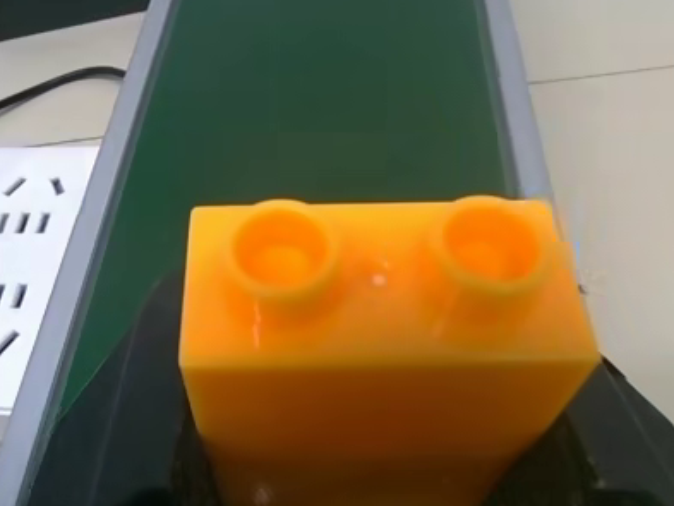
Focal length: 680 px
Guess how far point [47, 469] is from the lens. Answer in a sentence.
From the viewpoint of this photo, point [47, 469] is 6.0 centimetres away.

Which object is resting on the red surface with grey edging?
The surface with grey edging is green, not red.

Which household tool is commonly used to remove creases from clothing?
An iron.

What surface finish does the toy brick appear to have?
Smooth and glossy.

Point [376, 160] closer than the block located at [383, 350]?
No

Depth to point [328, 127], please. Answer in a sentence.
Looking through the camera, point [328, 127] is about 15.0 centimetres away.

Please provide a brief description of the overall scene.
A yellow-orange toy brick with two round studs fills the foreground, with dark gripper parts on either side of it. Behind it lies a dark green surface with grey edging, flanked by pale floor tiles. A white power strip and a black cable are visible on the left.

